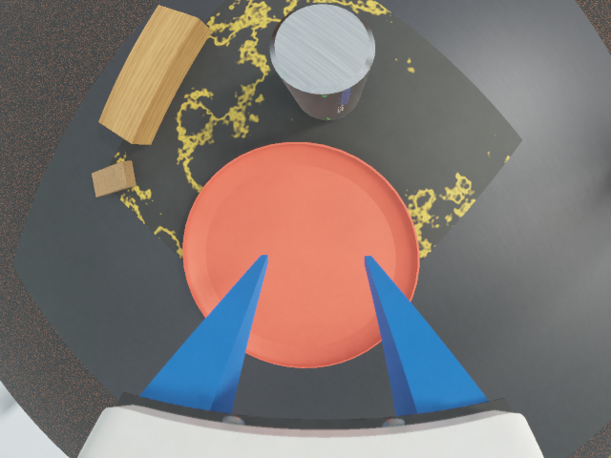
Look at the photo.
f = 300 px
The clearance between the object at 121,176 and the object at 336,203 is 8.8 cm.
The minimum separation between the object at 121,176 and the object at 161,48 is 3.0 cm.
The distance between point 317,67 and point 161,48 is 19.6 cm.
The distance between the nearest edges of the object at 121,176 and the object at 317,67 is 20.8 cm.
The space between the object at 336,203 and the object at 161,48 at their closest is 9.2 cm.
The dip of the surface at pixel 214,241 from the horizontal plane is 0 degrees.
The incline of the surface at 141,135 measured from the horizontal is 90 degrees.
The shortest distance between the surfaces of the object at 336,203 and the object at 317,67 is 2.5 cm.
